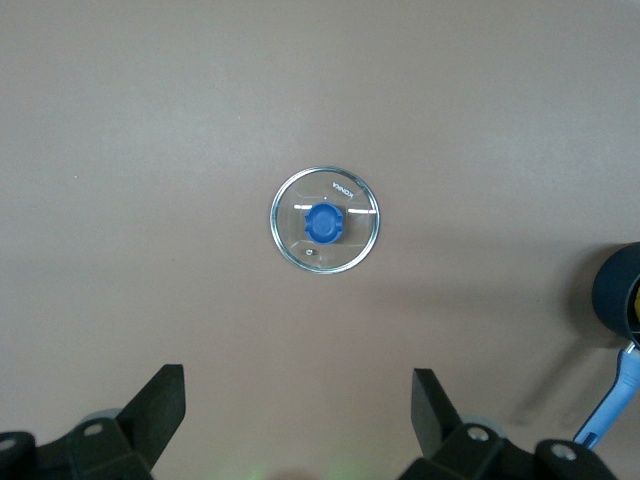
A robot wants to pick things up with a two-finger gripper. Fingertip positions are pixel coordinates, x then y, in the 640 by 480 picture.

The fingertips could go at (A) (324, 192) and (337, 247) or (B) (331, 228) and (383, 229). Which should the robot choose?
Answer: A

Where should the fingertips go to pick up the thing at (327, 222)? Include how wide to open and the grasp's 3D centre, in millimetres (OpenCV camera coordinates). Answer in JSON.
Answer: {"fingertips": [[299, 213], [348, 230]], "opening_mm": 79, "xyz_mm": [2, -35, 596]}

